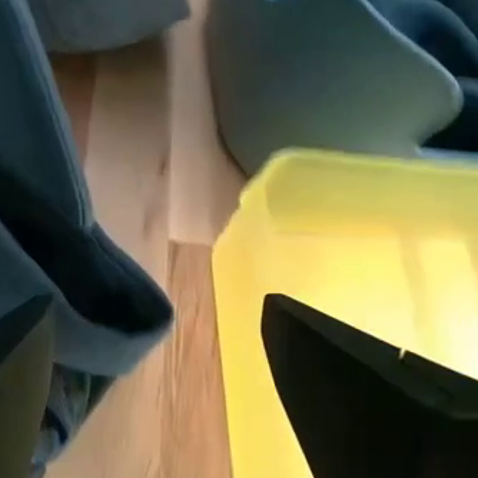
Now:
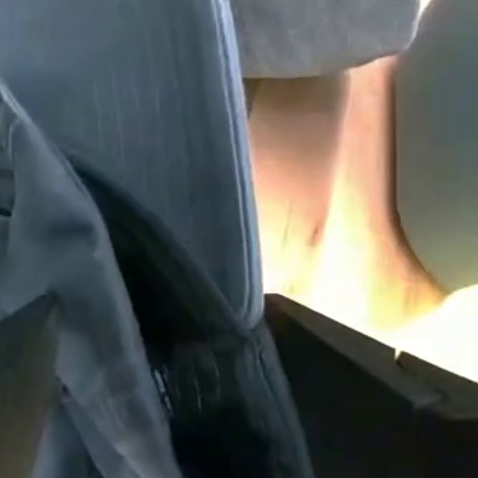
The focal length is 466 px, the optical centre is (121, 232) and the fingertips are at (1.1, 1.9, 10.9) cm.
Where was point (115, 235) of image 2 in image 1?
out of view
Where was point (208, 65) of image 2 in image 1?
[21, 52]
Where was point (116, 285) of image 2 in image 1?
out of view
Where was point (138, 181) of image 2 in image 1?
out of view
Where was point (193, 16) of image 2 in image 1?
[5, 15]
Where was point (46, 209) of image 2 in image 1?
out of view
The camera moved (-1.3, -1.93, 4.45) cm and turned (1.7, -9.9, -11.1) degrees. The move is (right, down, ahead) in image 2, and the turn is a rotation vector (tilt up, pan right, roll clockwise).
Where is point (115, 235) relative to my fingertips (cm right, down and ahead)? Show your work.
Same point in image 1: out of view, so can't triangulate
Depth ≈ 11.6 cm
Right of the camera = (x - centre x) × depth / focal length = (115 - 121) × 11.6 / 466 = -0.1 cm
Down from the camera = (y - centre y) × depth / focal length = (235 - 232) × 11.6 / 466 = 0.1 cm
From the fingertips = (right, down, depth) - fingertips = (-0.1, 0.1, 11.6) - (1.1, 1.9, 10.9) = (-1.2, -1.8, 0.7) cm
Between the fingers? maybe
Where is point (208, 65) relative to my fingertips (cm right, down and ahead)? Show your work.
Same point in image 1: (21, 52)
Lens distortion: small
With the camera's turn undone = (21, 52) rotated by (-1.7, 9.9, 11.1) degrees = (137, 63)
Disparity in x = 137 - 208 = -71 px
Pixels from centre = 137 - 121 = 16 px
Depth = (focal length × move right - pixels from centre × move ahead) / disparity = (466 × (-1.3) - 16 × 4.45) / (-71) = (-605.8 - 71.2) / (-71) = -677 / (-71) = 9.5 cm
Right of the camera = (x - centre x) × depth / focal length = (208 - 121) × 9.5 / 466 = 1.8 cm
Down from the camera = (y - centre y) × depth / focal length = (65 - 232) × 9.5 / 466 = -3.4 cm
From the fingertips = (right, down, depth) - fingertips = (1.8, -3.4, 9.5) - (1.1, 1.9, 10.9) = (0.7, -5.3, -1.4) cm
Between the fingers? no
